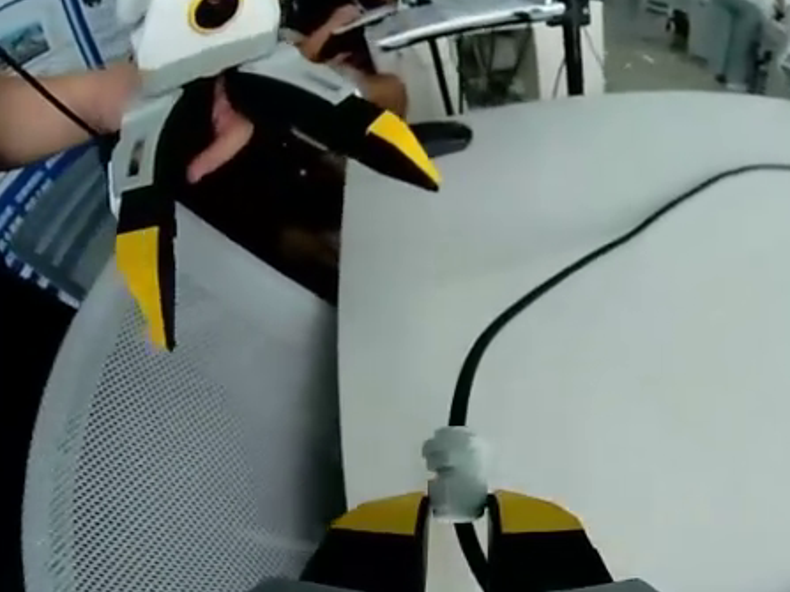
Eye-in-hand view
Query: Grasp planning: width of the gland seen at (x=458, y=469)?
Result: Approximately 1.8 centimetres
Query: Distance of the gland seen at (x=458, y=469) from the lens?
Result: Approximately 10.9 centimetres
